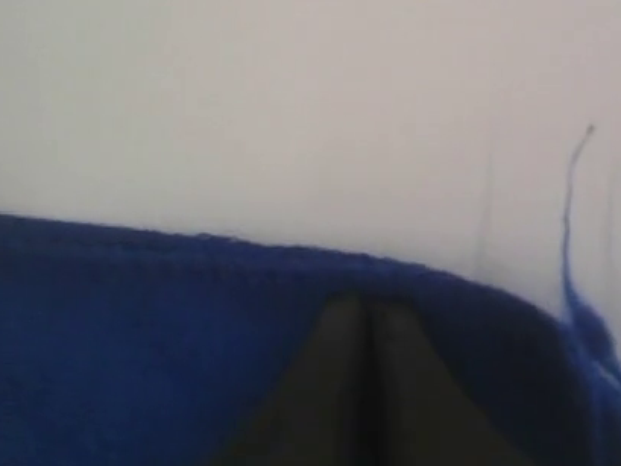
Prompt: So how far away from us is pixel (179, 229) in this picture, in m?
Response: 0.140 metres.

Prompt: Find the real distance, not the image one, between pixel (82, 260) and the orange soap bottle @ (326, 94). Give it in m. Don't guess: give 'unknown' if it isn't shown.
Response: unknown

